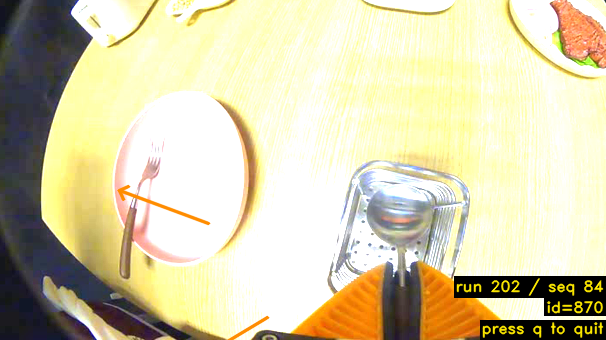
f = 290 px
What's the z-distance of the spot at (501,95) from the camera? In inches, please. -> 9.5 inches, roughly.
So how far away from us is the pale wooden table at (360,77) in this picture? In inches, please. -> About 11.4 inches from the camera.
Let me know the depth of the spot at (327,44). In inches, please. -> About 12.3 inches from the camera.
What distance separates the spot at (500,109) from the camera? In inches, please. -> Roughly 9.4 inches from the viewpoint.
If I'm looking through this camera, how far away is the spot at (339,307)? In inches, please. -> 4.1 inches, roughly.
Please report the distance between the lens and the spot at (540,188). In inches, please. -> The camera is 8.4 inches from the spot at (540,188).
